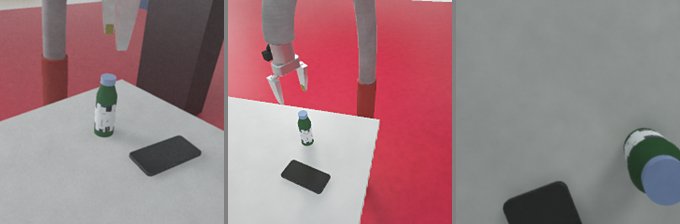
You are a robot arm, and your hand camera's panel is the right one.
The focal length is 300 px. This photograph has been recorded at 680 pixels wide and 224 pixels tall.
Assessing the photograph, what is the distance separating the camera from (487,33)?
330 mm

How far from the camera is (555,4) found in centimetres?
31.9

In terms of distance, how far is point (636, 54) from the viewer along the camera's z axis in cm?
31.0

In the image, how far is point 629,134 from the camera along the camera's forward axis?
1.016ft

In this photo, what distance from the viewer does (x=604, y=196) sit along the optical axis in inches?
12.62

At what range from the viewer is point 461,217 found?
0.343 m

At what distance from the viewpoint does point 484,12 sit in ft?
1.082

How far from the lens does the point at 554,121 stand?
12.78 inches

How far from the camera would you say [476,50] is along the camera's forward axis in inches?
13.10
